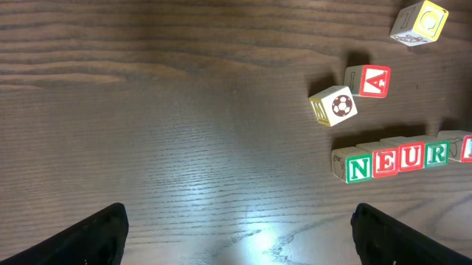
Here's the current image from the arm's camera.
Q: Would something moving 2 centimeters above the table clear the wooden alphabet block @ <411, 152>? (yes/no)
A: no
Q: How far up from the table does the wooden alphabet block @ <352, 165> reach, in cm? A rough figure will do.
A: 3
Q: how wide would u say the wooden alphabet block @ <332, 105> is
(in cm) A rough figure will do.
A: 4
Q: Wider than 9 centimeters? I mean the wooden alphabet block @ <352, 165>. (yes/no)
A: no
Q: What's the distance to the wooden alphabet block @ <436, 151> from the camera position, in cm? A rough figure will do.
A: 25
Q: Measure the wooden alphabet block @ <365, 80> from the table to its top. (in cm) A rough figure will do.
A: 3
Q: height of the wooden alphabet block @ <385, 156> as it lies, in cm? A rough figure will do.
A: 3
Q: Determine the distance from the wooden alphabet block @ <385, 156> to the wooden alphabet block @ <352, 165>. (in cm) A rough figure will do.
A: 4
